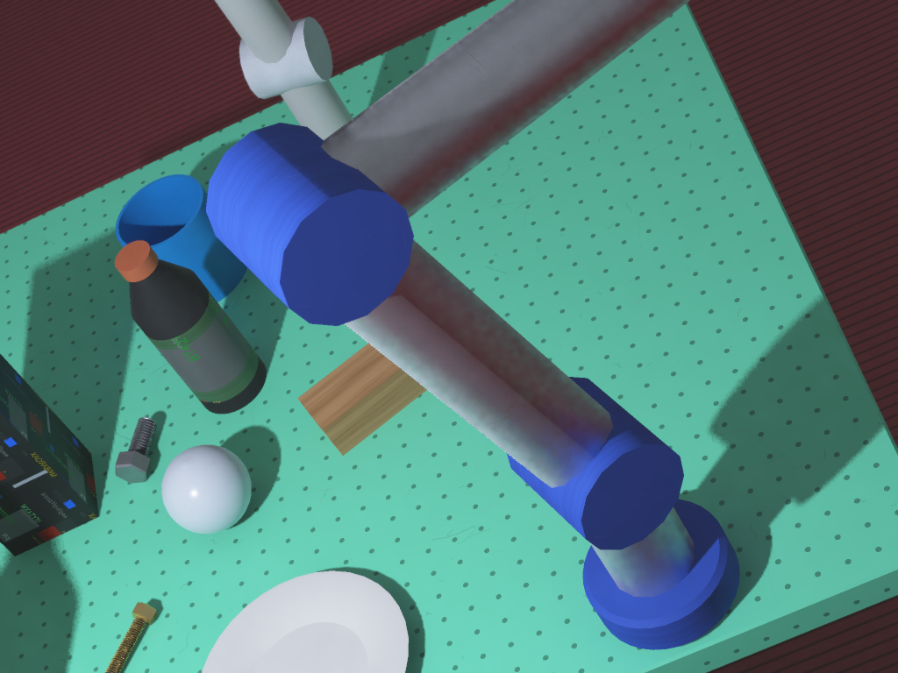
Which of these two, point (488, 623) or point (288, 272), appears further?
point (488, 623)

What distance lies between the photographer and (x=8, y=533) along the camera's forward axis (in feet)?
5.07

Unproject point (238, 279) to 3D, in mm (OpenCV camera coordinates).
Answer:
(-177, -48, 1663)

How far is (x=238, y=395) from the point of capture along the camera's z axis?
1.56 m

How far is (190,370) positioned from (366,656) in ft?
0.97

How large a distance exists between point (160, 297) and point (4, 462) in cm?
17.2

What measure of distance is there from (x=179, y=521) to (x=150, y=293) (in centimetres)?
17.3

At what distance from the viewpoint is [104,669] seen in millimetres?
1454

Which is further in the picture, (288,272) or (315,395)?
(315,395)

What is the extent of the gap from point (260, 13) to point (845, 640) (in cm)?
87.2

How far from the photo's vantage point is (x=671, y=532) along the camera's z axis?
1.23 m

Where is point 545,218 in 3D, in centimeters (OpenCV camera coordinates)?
(7.6, -9.3, 156.4)

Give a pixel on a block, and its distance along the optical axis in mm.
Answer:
(359,397), 1473 mm

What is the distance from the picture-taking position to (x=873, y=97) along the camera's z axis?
2.39 metres

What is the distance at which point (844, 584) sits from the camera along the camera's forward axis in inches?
49.09

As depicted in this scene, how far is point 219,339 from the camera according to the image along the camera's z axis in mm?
1524

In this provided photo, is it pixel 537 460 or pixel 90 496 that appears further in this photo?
pixel 90 496

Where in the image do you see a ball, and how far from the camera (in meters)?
(206, 489), 1.446 meters

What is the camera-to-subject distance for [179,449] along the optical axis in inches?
61.70
